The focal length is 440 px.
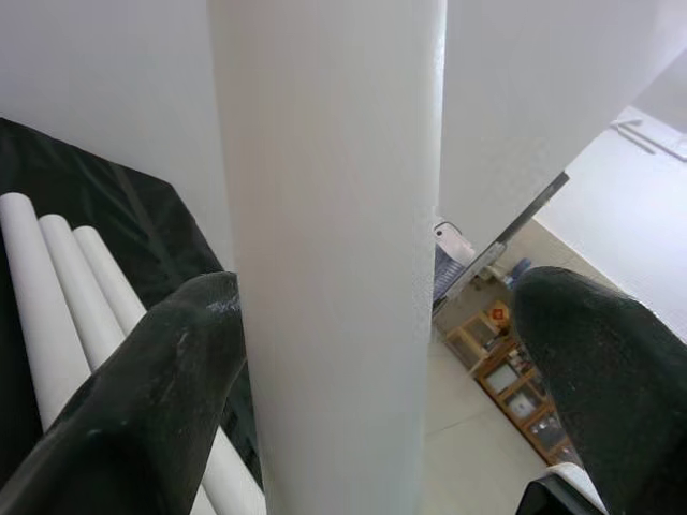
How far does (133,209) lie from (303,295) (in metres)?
0.56

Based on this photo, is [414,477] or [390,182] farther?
[414,477]

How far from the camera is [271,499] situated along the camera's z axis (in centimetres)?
9.0

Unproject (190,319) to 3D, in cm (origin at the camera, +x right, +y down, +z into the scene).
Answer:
(-2.6, 1.0, 7.2)

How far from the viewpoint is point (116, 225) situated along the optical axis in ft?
1.62

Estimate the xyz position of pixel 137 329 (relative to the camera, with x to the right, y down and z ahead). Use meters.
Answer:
(-0.034, 0.011, 0.069)

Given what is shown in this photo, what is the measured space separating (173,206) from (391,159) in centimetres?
63.8

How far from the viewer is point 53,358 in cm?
28.9

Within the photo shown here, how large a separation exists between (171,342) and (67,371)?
0.914ft

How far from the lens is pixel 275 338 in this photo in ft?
0.24

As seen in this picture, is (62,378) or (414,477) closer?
(414,477)

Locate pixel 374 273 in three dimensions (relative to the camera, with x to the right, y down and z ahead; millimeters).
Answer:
(4, 2, 67)

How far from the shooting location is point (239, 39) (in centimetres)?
6.1

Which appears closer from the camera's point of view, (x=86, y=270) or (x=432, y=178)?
(x=432, y=178)

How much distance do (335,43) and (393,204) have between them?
23mm

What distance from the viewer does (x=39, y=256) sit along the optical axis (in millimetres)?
349

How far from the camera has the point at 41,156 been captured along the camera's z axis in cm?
49.5

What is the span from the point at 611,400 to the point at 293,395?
5.2 centimetres

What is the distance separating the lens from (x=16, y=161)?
45.1 cm

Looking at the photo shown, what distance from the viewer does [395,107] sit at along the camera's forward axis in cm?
6.1

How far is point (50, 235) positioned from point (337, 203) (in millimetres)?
414

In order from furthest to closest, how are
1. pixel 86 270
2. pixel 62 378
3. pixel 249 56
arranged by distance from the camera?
pixel 86 270 → pixel 62 378 → pixel 249 56

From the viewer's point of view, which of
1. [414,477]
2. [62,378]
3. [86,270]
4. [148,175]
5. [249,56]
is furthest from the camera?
[148,175]
